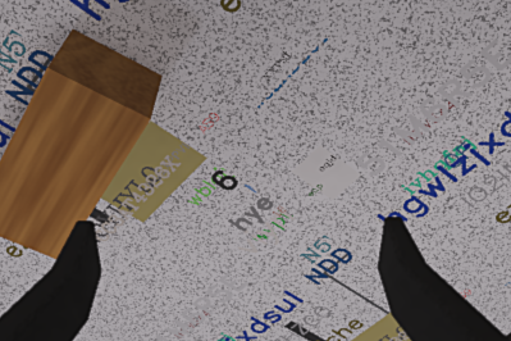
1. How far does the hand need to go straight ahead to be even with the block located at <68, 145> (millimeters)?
I'd say 112 millimeters.
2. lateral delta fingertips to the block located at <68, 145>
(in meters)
0.079 meters to the left, approximately.
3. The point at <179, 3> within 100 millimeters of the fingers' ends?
No
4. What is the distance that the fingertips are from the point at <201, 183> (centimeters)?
The point at <201, 183> is 18.3 centimeters away.
